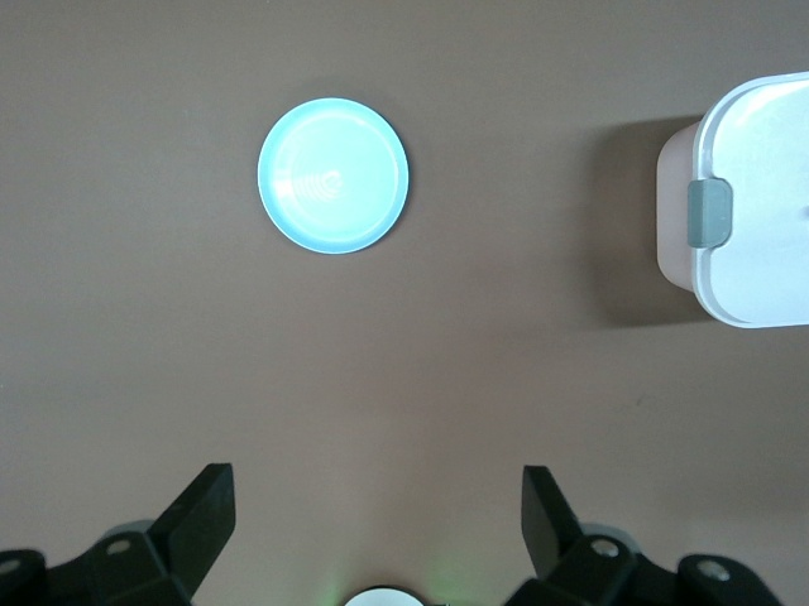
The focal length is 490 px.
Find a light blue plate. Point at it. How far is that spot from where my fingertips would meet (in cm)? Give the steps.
Where the fingertips would meet: at (377, 493), depth: about 16.4 cm
Light blue plate: at (333, 163), depth: about 60.4 cm
Forward = object depth - fingertip depth = 60.4 - 16.4 = 44.0 cm
Right of the fingertips: about -8.3 cm
Down from the fingertips: about -24.2 cm
Straight-line distance = sqrt(forward^2 + right^2 + down^2) = sqrt(44.0^2 + (-8.3)^2 + (-24.2)^2) = 50.9 cm
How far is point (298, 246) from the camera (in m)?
0.631
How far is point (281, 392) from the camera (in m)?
0.666
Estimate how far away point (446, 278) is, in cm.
63.4
